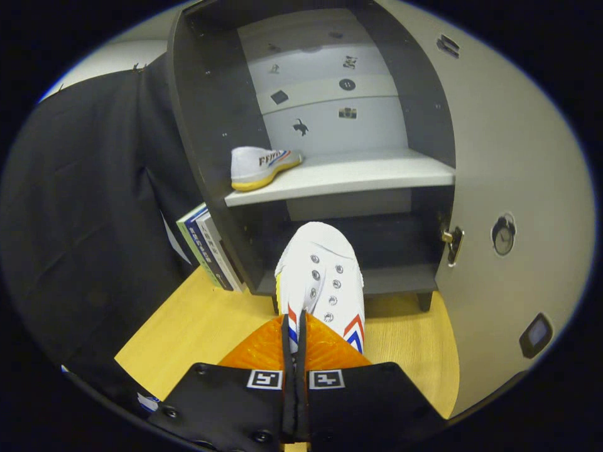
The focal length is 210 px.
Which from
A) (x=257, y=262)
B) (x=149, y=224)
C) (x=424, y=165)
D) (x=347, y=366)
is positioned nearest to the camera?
(x=347, y=366)

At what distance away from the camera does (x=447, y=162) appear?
22.7 centimetres

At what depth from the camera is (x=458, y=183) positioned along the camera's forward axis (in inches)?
7.21

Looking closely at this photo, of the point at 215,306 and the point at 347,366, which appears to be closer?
the point at 347,366

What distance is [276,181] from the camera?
11.90 inches

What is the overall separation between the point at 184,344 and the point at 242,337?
0.153 metres

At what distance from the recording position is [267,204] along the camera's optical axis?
0.429m

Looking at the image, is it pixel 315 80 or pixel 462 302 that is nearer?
pixel 462 302

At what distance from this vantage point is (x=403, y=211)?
0.474 m

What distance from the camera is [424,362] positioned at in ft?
0.679

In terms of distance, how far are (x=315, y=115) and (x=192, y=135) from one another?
0.327 metres

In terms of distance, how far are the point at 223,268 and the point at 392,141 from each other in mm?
531

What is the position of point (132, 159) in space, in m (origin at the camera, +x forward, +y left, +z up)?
(0.641, 0.756, 0.354)

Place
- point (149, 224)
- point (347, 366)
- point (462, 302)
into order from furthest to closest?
1. point (149, 224)
2. point (462, 302)
3. point (347, 366)

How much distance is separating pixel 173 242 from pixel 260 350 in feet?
3.278

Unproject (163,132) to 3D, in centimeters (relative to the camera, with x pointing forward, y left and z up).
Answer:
(64.0, 58.0, 46.3)

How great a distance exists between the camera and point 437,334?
24.5 cm

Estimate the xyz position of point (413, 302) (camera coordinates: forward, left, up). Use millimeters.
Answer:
(328, -217, -165)

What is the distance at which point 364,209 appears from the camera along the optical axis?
1.617 ft

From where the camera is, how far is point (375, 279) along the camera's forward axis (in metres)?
0.303

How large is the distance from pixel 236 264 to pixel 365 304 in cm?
25.5

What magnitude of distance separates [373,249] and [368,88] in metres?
0.433

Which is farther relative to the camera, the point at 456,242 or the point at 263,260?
the point at 263,260
